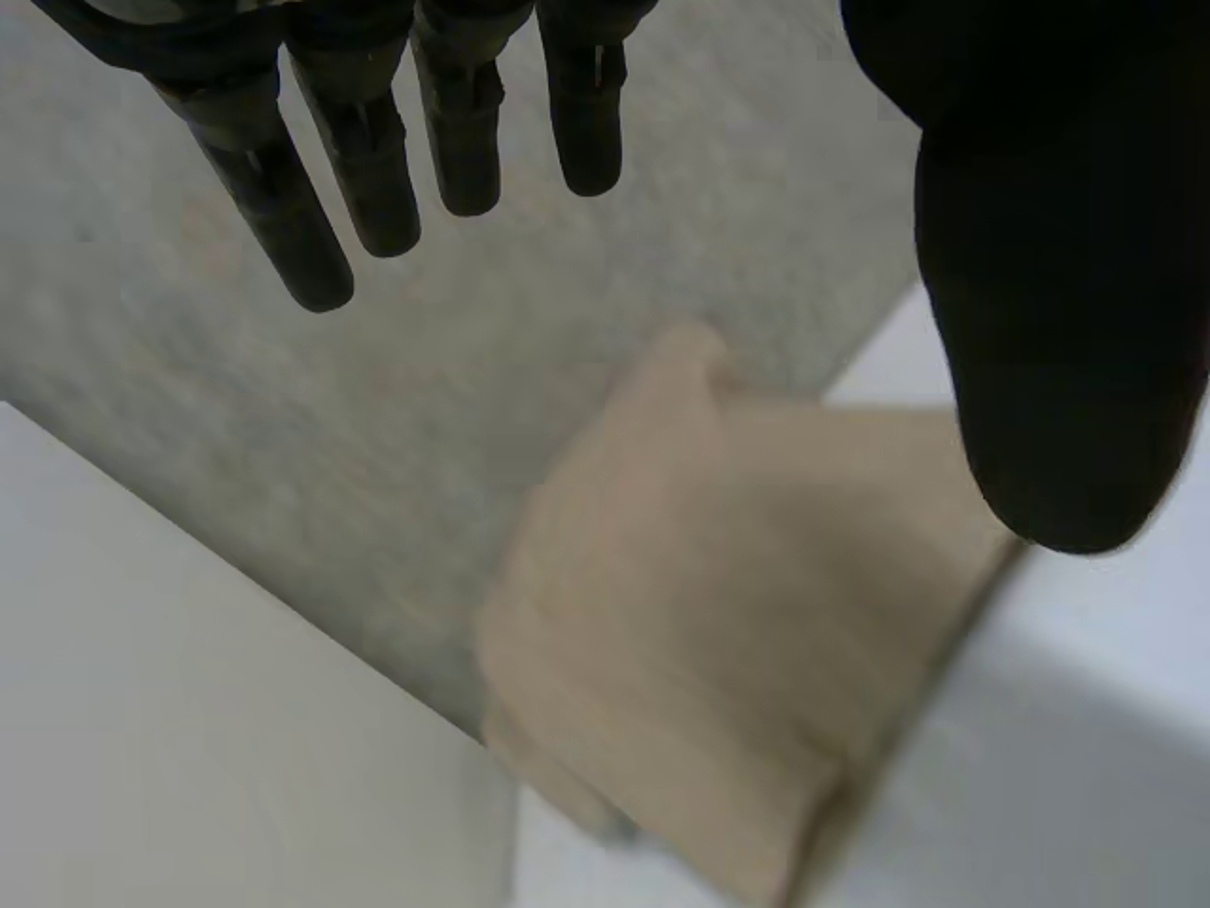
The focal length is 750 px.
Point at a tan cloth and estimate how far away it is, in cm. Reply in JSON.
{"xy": [732, 596], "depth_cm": 28.1}
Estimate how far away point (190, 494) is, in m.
0.530
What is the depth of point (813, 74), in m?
0.520
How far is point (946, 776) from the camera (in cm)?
22.0
